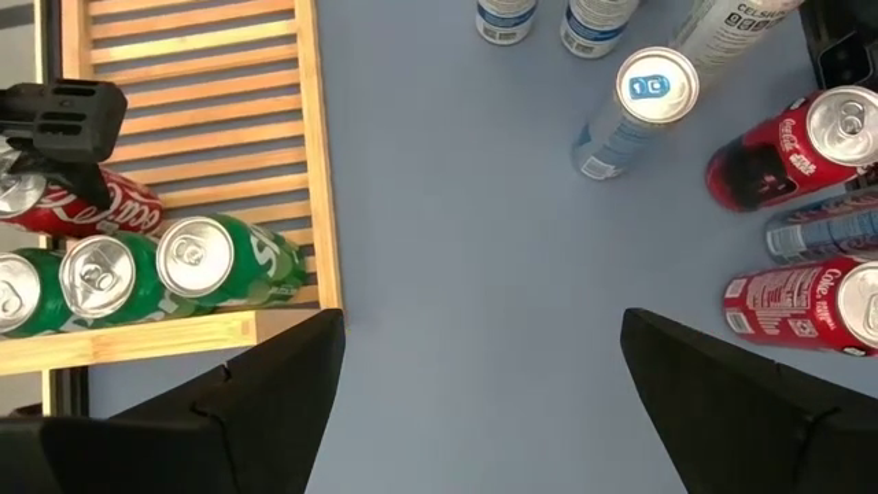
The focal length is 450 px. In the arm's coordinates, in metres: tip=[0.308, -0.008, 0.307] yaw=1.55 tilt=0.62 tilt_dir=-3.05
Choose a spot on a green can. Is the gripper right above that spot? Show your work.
Green can: at (229, 265)
Where the gripper would land: (484, 361)
Error right in the picture ≈ -0.162 m
Error up in the picture ≈ 0.058 m
Picture right, in the arm's axes = (cos(yaw), sin(yaw)) = (cos(1.55), sin(1.55)) = (0.021, 1.000)
Picture up, in the arm's axes = (-sin(yaw), cos(yaw)) = (-1.000, 0.021)
Move = error right * picture right + error up * picture up = -0.162 * (0.021, 1.000) + 0.058 * (-1.000, 0.021) = (-0.061, -0.161) m
Target = tip + move = (0.308, -0.008) + (-0.061, -0.161) = (0.247, -0.169) m
Distance to move = sqrt((-0.061)^2 + (-0.161)^2) = 0.172 m
Lined up (within 0.02 m)? 0.172 >= 0.02, so no
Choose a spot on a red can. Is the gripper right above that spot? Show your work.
Red can: at (803, 306)
Where the gripper would land: (484, 361)
Error right in the picture ≈ 0.210 m
Error up in the picture ≈ 0.029 m
Picture right, in the arm's axes = (cos(yaw), sin(yaw)) = (cos(1.55), sin(1.55)) = (0.021, 1.000)
Picture up, in the arm's axes = (-sin(yaw), cos(yaw)) = (-1.000, 0.021)
Move = error right * picture right + error up * picture up = 0.210 * (0.021, 1.000) + 0.029 * (-1.000, 0.021) = (-0.025, 0.211) m
Target = tip + move = (0.308, -0.008) + (-0.025, 0.211) = (0.283, 0.203) m
Distance to move = sqrt((-0.025)^2 + 0.211^2) = 0.212 m
Lined up (within 0.02 m)? 0.212 >= 0.02, so no
